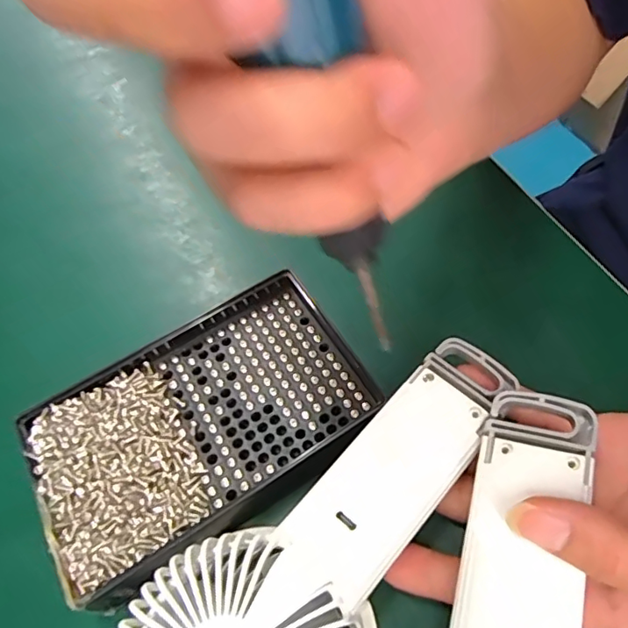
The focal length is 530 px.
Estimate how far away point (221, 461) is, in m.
0.222
